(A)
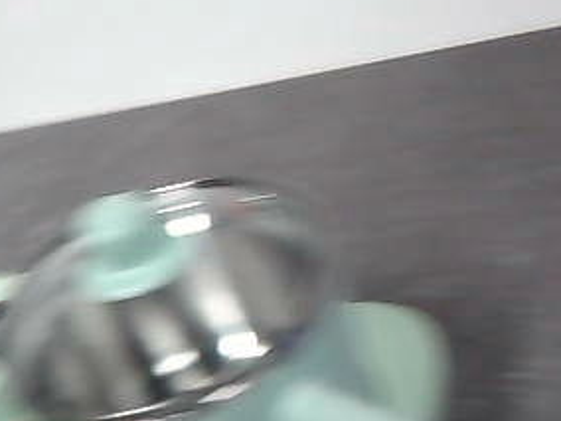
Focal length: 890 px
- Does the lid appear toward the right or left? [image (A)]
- Left
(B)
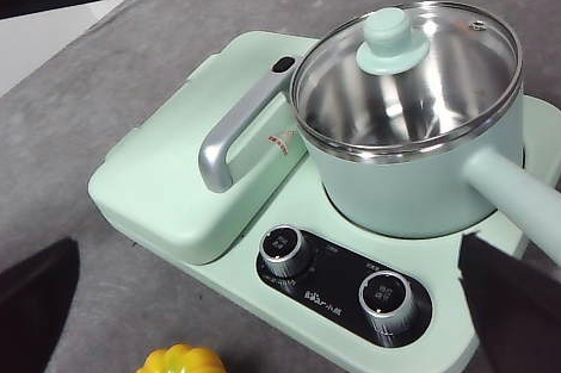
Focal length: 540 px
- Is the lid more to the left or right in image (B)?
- Right
